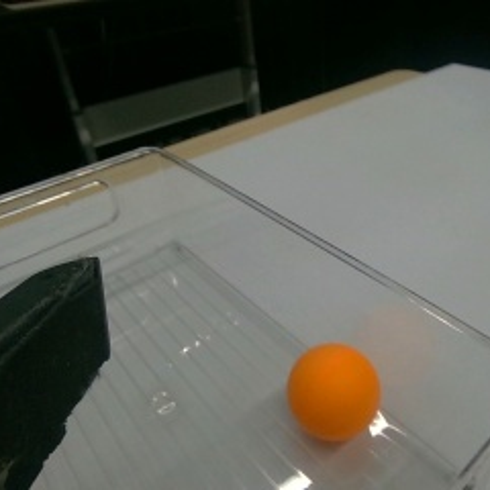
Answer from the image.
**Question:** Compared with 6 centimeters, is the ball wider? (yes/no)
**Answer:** No.

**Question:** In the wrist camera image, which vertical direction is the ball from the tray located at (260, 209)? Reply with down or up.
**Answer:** Down.

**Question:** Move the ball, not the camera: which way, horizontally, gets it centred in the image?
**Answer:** Left.

